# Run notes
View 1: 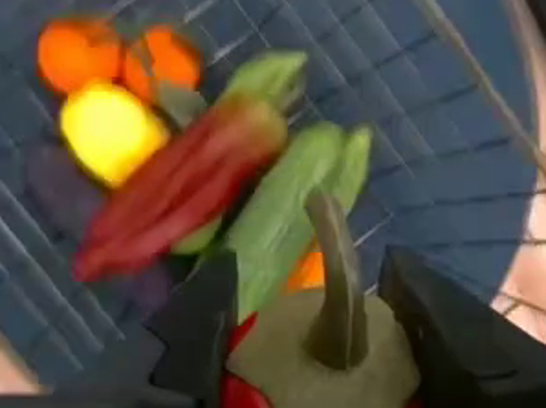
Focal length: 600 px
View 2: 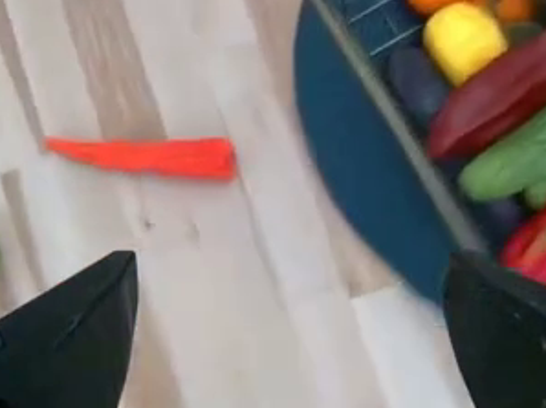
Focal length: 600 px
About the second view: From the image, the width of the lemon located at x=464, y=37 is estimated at 1.7 inches.
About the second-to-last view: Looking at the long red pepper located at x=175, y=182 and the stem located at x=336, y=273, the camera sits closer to the stem.
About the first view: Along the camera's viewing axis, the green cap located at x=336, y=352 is 3.1 inches out.
